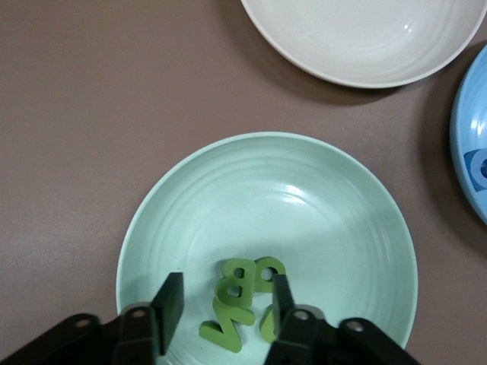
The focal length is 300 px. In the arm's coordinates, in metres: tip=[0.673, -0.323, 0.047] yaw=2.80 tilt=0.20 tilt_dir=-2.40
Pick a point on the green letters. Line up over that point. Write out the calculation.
Green letters: pixel (241, 298)
Where the gripper would land: (225, 281)
Error right in the picture ≈ 0.011 m
Error up in the picture ≈ -0.012 m
Picture right, in the arm's axes = (cos(yaw), sin(yaw)) = (cos(2.80), sin(2.80)) = (-0.942, 0.335)
Picture up, in the arm's axes = (-sin(yaw), cos(yaw)) = (-0.335, -0.942)
Move = error right × picture right + error up × picture up = 0.011 × (-0.942, 0.335) + (-0.012) × (-0.335, -0.942) = (-0.006, 0.015) m
Goal = tip + move = (0.673, -0.323) + (-0.006, 0.015) = (0.667, -0.308) m
Length of the move = √((-0.006)² + 0.015²) = 0.016 m
Lined up before the move (within 0.02 m)? 0.016 < 0.02, so yes
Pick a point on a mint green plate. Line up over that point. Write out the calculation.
Mint green plate: pixel (319, 198)
Where the gripper would land: (225, 281)
Error right in the picture ≈ 0.070 m
Error up in the picture ≈ 0.056 m
Picture right, in the arm's axes = (cos(yaw), sin(yaw)) = (cos(2.80), sin(2.80)) = (-0.942, 0.335)
Picture up, in the arm's axes = (-sin(yaw), cos(yaw)) = (-0.335, -0.942)
Move = error right × picture right + error up × picture up = 0.070 × (-0.942, 0.335) + 0.056 × (-0.335, -0.942) = (-0.085, -0.029) m
Goal = tip + move = (0.673, -0.323) + (-0.085, -0.029) = (0.588, -0.352) m
Length of the move = √((-0.085)² + (-0.029)²) = 0.090 m
Lined up before the move (within 0.02 m)? 0.090 ≥ 0.02, so no
